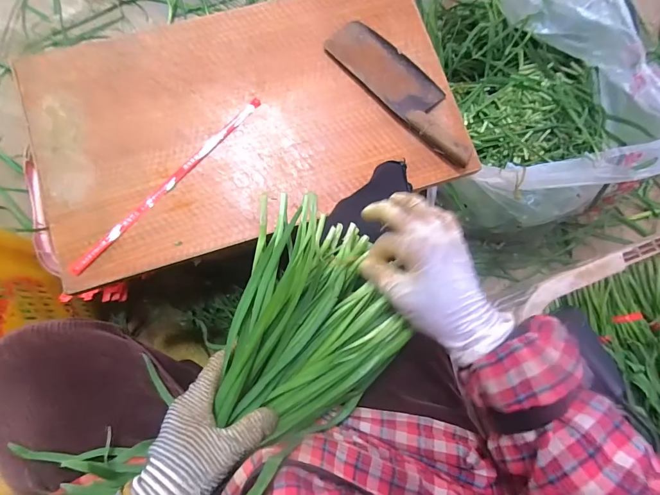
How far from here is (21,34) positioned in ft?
2.732

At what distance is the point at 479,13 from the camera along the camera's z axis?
0.789 metres

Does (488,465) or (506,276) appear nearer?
(488,465)

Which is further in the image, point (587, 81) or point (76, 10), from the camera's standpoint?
point (76, 10)

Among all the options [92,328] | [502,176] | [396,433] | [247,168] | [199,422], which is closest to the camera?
[199,422]

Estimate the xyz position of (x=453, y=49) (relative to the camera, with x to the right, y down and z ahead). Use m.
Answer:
(0.268, -0.431, 0.779)

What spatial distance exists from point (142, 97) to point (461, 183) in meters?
0.553

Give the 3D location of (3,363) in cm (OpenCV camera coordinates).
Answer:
(-31.4, 11.2, 34.6)

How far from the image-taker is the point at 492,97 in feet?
2.531

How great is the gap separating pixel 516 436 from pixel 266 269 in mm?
244

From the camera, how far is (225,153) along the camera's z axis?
1.695 feet

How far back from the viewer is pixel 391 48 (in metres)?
0.561

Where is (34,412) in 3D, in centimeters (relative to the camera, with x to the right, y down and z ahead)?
(-27.8, 15.5, 33.7)

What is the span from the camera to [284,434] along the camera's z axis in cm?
31.9

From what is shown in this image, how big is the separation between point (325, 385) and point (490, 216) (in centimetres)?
52.0

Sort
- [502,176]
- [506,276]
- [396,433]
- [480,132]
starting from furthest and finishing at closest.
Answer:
1. [506,276]
2. [480,132]
3. [502,176]
4. [396,433]

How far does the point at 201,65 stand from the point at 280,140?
0.164 meters

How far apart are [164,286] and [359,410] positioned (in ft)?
1.974

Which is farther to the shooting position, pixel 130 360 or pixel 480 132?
pixel 480 132

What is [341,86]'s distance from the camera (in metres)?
0.546

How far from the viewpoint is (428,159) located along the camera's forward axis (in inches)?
21.08

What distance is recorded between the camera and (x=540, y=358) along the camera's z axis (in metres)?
0.261

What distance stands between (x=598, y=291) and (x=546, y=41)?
1.636 feet
